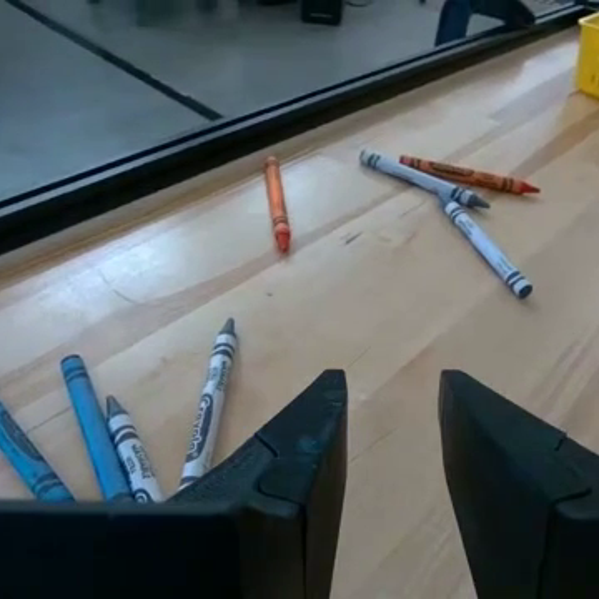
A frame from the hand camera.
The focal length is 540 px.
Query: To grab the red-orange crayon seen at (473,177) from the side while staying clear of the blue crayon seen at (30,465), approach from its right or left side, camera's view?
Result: right
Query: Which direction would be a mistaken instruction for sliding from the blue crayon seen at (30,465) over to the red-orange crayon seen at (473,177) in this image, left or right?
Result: left
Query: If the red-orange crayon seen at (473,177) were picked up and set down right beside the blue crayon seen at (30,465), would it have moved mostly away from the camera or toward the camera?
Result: toward the camera
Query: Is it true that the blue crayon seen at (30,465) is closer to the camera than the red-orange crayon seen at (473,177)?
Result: yes
